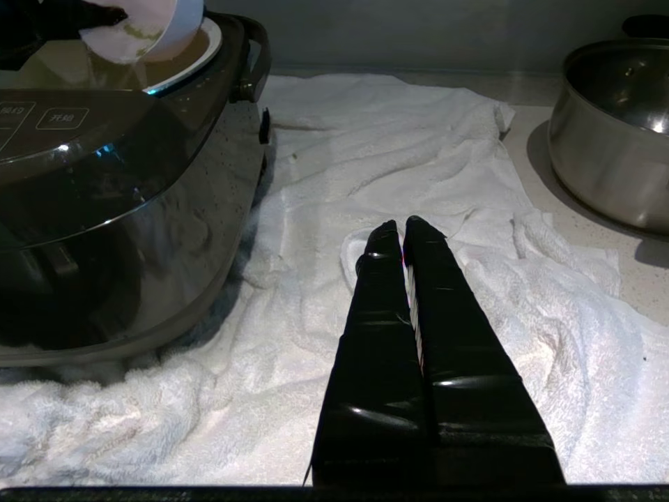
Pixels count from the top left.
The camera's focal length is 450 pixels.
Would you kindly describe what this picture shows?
Black gripper fingers reach over a white towel on a counter, with a dark kitchen appliance on the left, where a pale container is tipped over its opening, and a metal pot on the right.

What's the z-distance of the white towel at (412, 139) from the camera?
About 0.526m.

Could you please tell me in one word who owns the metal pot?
Unknown

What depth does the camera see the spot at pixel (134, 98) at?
About 0.246m.

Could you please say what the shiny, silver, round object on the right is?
A metal pot

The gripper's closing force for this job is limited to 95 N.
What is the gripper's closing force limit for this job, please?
The closing force limit is 95 N.

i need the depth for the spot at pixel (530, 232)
About 0.386m.

